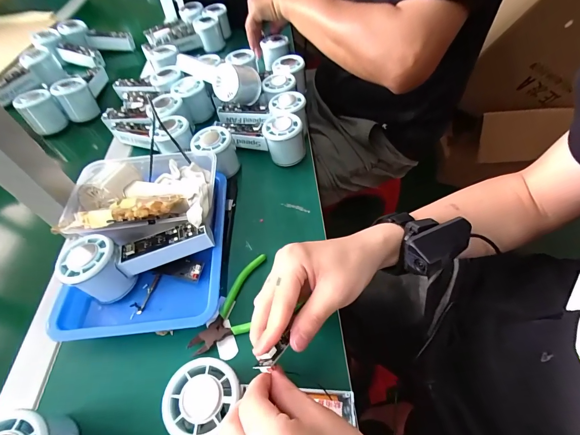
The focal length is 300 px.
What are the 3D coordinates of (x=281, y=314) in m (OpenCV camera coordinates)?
(-0.006, 0.077, 0.233)

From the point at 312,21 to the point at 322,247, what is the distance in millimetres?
400

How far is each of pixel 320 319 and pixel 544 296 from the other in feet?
0.816

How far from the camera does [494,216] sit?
32.8 cm

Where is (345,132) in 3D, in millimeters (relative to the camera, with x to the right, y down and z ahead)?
(125, -190, 661)

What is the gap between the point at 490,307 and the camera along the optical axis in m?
0.331

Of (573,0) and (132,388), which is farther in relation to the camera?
(573,0)

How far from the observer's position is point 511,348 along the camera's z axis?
0.988 feet

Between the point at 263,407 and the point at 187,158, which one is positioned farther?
the point at 187,158

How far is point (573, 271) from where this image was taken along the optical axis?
0.304 m

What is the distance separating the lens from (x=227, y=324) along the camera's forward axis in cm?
32.0

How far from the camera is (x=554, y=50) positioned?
3.027 feet

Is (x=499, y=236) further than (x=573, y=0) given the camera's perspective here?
No

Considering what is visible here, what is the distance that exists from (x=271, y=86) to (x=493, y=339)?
459 mm

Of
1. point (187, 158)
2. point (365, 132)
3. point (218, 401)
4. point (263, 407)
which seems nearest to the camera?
point (263, 407)

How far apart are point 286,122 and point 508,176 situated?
0.943 ft

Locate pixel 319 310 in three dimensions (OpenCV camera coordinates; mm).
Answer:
(24, 76, 241)

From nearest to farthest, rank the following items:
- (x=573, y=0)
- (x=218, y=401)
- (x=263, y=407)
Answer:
(x=263, y=407), (x=218, y=401), (x=573, y=0)

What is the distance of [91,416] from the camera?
0.918ft

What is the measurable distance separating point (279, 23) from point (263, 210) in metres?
0.399

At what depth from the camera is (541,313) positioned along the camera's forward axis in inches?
11.85

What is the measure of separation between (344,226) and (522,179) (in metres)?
0.650

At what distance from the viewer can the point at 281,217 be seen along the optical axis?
1.326 ft
